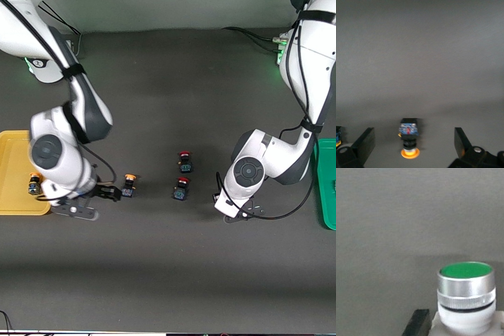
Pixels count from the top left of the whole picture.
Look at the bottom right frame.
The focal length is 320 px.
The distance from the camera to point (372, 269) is 20 cm.
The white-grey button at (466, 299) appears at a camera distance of 14 cm.
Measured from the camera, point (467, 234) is 17 cm away.
